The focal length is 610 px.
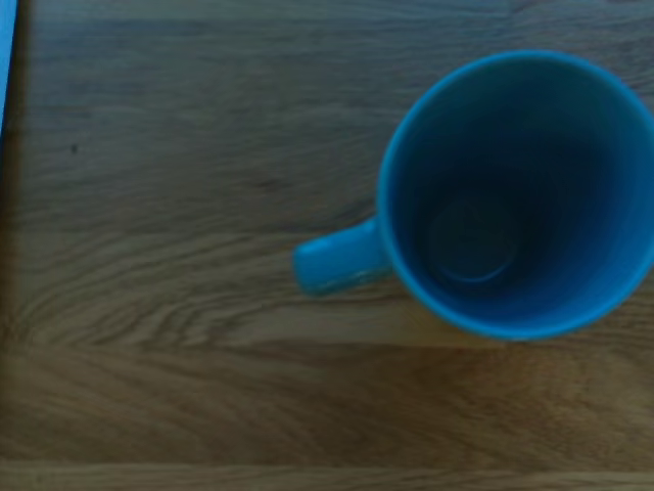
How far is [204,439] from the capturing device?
0.905ft

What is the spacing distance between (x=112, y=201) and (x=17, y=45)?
9.2cm

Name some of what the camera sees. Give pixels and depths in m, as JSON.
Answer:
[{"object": "mug", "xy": [521, 194], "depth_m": 0.251}]

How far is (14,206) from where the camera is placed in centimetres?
29.1

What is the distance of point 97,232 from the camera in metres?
0.288

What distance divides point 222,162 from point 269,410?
117mm

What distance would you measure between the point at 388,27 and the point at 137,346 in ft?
0.621

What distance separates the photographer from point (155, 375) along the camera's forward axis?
0.919ft

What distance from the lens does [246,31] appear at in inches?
11.60

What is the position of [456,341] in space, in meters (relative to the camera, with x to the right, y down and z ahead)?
(0.054, 0.041, 0.275)

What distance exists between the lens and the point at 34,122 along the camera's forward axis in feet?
0.969

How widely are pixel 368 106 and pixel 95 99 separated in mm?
130

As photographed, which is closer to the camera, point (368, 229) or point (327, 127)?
point (368, 229)

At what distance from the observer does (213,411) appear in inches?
10.91

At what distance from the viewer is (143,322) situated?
0.929ft

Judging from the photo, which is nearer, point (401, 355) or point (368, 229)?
point (368, 229)

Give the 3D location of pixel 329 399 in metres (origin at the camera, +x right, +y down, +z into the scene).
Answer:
(-0.003, 0.067, 0.275)
